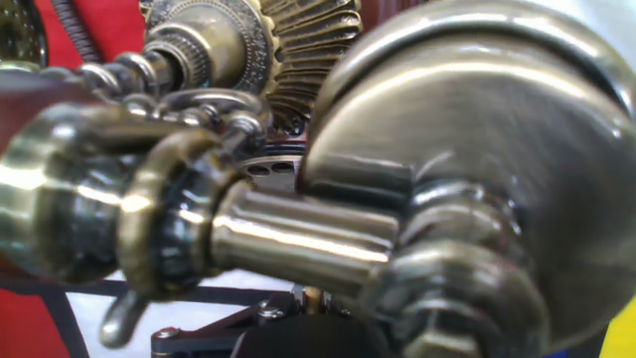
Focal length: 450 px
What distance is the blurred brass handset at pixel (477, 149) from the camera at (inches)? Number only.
2.3
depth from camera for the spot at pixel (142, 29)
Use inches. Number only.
12.8
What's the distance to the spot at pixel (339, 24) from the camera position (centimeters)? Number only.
19.1
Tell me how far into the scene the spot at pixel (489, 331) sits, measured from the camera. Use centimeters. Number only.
4.5
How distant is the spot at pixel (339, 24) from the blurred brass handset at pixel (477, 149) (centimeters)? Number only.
14.7
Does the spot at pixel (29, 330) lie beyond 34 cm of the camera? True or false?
True.
